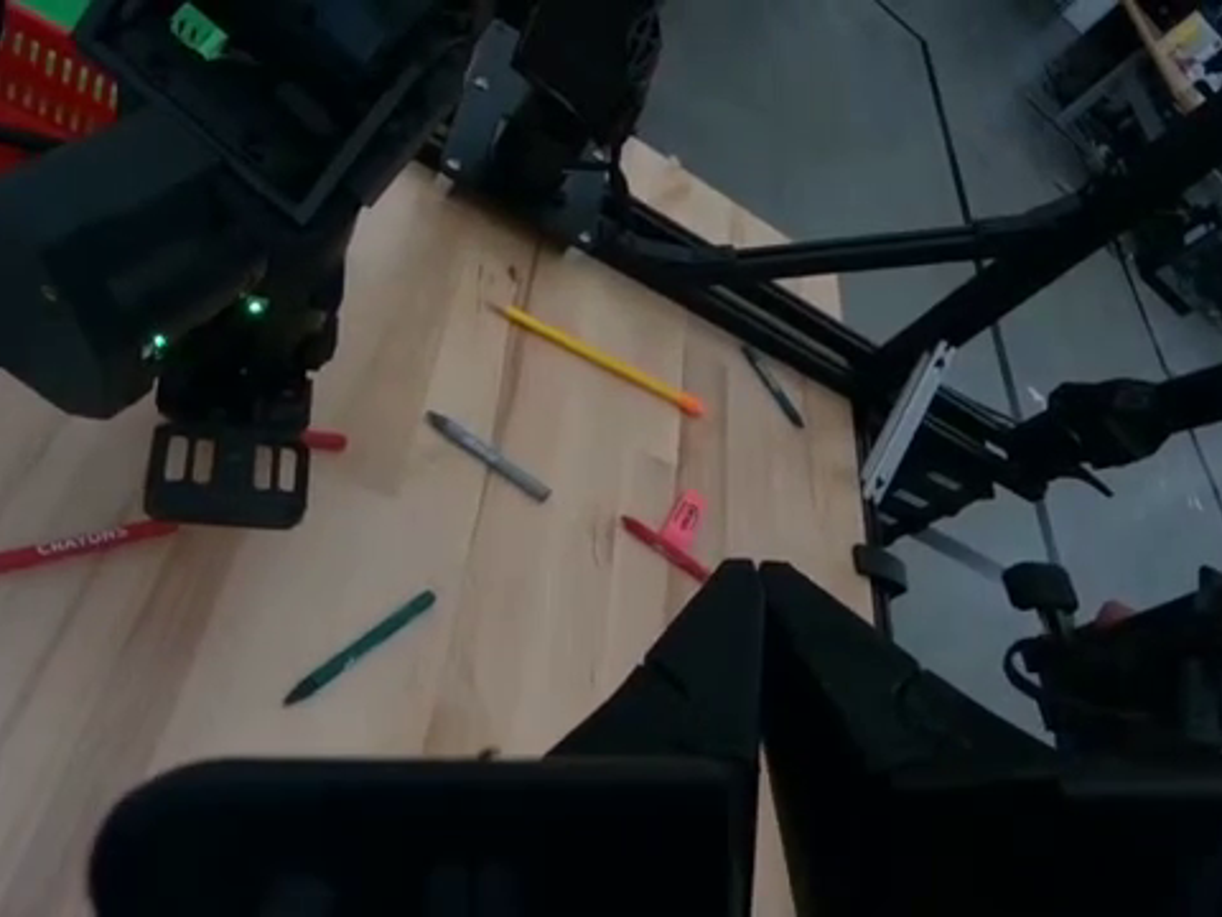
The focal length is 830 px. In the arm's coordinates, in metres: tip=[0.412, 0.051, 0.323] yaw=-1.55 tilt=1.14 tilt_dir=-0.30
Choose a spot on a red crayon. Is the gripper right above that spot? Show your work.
Red crayon: at (108, 538)
Going straight down, the gripper lands: below the image
Error right in the image ≈ -0.112 m
Error up in the image ≈ 0.149 m
Image right, in the arm's axes = (cos(yaw), sin(yaw)) = (cos(-1.55), sin(-1.55)) = (0.021, -1.000)
Image up, in the arm's axes = (-sin(yaw), cos(yaw)) = (1.000, 0.021)
Move = error right × image right + error up × image up = -0.112 × (0.021, -1.000) + 0.149 × (1.000, 0.021) = (0.147, 0.115) m
Target = tip + move = (0.412, 0.051) + (0.147, 0.115) = (0.559, 0.166) m
Distance to move = √(0.147² + 0.115²) = 0.187 m
Lined up (within 0.02 m)? 0.187 ≥ 0.02, so no
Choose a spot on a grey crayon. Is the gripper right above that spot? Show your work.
Grey crayon: at (451, 431)
Going straight down, the gripper lands: below the image
Error right in the image ≈ 0.021 m
Error up in the image ≈ 0.277 m
Image right, in the arm's axes = (cos(yaw), sin(yaw)) = (cos(-1.55), sin(-1.55)) = (0.021, -1.000)
Image up, in the arm's axes = (-sin(yaw), cos(yaw)) = (1.000, 0.021)
Move = error right × image right + error up × image up = 0.021 × (0.021, -1.000) + 0.277 × (1.000, 0.021) = (0.277, -0.015) m
Target = tip + move = (0.412, 0.051) + (0.277, -0.015) = (0.689, 0.036) m
Distance to move = √(0.277² + (-0.015)²) = 0.277 m
Lined up (within 0.02 m)? 0.277 ≥ 0.02, so no
